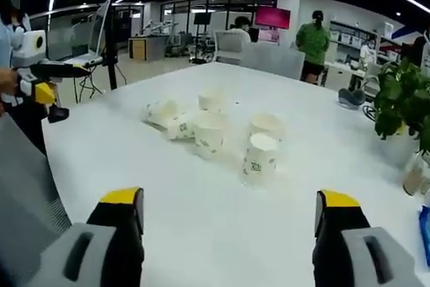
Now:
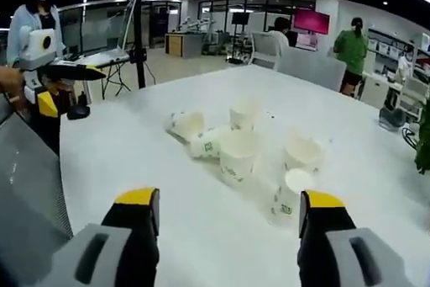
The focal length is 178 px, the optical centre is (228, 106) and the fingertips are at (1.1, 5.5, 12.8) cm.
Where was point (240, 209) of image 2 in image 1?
[216, 175]
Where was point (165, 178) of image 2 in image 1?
[145, 161]
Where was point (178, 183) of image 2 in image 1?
[158, 162]
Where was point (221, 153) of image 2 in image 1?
[195, 129]
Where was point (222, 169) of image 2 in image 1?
[197, 143]
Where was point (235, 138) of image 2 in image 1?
[206, 115]
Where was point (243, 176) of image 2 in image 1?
[215, 148]
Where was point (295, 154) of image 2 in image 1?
[260, 124]
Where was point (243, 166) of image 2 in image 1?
[215, 137]
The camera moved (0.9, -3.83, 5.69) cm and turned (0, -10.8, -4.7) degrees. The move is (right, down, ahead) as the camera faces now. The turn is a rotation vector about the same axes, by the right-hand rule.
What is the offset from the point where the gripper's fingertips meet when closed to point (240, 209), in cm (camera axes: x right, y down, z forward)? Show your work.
In image 1: (216, 175)
Lens distortion: too large to triangulate
Depth ~ 25.8 cm
Right of the camera ~ 2.0 cm
Down from the camera ~ 17.0 cm
Offset = (right, down, depth) - fingertips = (2.0, 17.0, 25.8) - (1.1, 5.5, 12.8) = (0.9, 11.5, 13.0) cm
Between the fingers? no
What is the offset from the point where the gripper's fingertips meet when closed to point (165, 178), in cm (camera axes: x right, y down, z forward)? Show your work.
In image 1: (145, 161)
Lens distortion: too large to triangulate
Depth ~ 30.3 cm
Right of the camera ~ -12.1 cm
Down from the camera ~ 13.7 cm
Offset = (right, down, depth) - fingertips = (-12.1, 13.7, 30.3) - (1.1, 5.5, 12.8) = (-13.2, 8.2, 17.5) cm
Between the fingers? no
